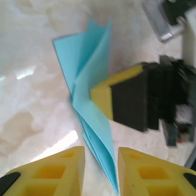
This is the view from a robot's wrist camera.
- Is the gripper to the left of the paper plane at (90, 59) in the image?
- no
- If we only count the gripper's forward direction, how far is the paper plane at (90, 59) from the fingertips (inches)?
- 4.6 in
